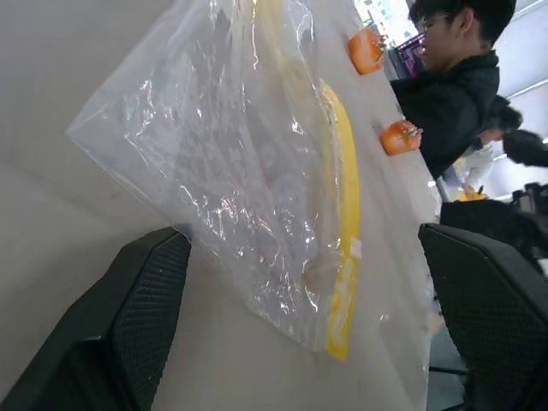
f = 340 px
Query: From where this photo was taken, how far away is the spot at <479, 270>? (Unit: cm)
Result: 7.2 centimetres
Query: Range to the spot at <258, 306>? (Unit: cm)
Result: 11.1 centimetres
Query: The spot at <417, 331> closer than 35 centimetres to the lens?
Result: Yes
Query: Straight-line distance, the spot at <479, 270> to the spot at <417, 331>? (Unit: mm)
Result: 187 millimetres
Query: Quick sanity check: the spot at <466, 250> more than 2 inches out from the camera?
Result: Yes
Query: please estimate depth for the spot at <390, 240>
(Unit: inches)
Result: 10.5 inches
